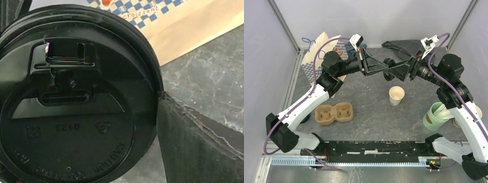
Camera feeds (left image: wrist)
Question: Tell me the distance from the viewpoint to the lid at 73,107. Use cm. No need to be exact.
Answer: 14 centimetres

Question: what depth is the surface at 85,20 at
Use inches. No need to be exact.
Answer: 6 inches

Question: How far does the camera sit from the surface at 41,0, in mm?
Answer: 852 millimetres

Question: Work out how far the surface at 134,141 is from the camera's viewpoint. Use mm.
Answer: 157 millimetres

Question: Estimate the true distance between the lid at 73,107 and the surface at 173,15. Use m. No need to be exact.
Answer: 0.49 metres

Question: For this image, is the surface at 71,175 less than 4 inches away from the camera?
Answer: no

